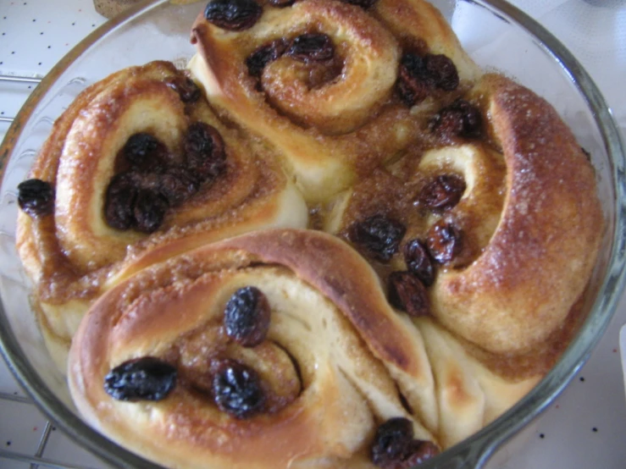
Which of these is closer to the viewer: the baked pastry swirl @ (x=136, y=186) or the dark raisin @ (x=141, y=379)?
the dark raisin
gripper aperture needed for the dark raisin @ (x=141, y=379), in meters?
0.010 m
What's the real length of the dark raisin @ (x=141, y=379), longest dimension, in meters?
0.018 m
